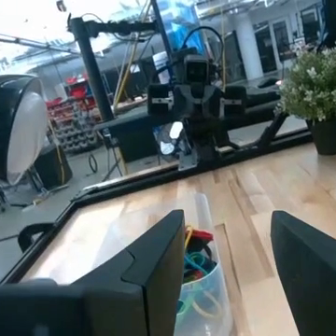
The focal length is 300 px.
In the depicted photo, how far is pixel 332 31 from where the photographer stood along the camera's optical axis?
561 millimetres

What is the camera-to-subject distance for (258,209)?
38.3cm

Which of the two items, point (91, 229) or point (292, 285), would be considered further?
point (91, 229)

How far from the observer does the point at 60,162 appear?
3.40m

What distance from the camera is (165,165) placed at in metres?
0.63

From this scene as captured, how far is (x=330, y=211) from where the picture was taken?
0.33m

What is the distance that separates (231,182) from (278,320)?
256mm

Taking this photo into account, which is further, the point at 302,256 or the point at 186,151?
the point at 186,151

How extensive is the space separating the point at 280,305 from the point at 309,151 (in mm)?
305

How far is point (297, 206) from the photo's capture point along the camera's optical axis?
359 mm

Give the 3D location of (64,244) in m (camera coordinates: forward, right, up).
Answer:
(0.467, -0.153, -0.115)

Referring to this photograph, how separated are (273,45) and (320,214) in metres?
3.01

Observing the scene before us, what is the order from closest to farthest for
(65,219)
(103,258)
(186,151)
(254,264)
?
1. (254,264)
2. (103,258)
3. (65,219)
4. (186,151)

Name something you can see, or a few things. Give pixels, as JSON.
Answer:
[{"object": "rubber bands", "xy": [198, 256]}]

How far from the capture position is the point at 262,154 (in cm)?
54.9

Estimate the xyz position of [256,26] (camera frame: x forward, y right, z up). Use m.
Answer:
(2.861, 0.858, 1.375)

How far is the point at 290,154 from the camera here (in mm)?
494

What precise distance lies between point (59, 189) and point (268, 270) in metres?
3.20
